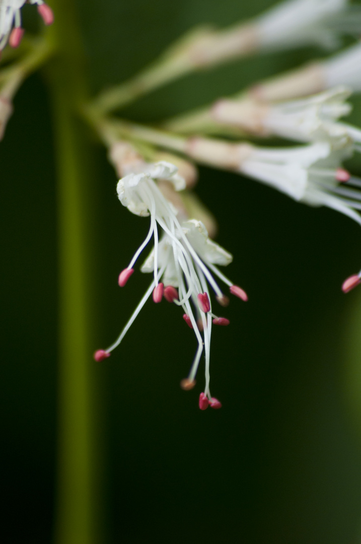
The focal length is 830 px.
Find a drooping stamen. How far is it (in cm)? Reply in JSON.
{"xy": [135, 312], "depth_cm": 8.9}
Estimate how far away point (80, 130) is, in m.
0.111
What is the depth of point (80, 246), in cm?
11.5
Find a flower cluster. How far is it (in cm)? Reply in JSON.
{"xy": [176, 265], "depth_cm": 9.1}
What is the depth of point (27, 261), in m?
0.136
